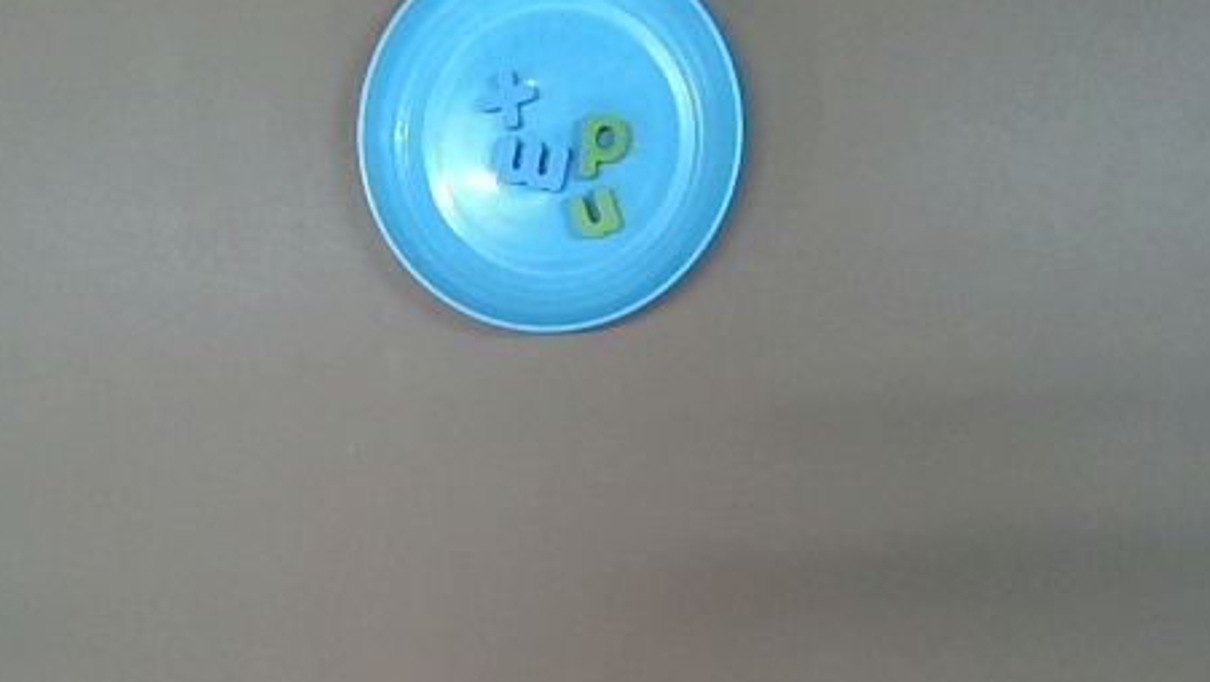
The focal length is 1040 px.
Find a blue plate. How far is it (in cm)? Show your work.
Pixel: (554, 95)
Edges: (360, 131), (741, 131)
Apparent size = 741 − 360 = 381 px
Actual size ≈ 19.7 cm
Depth = focal length × actual size / apparent size = 1040 × 19.7 / 381 = 53.8 cm
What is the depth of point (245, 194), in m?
0.576
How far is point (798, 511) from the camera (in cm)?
58.8
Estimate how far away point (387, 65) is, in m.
0.540
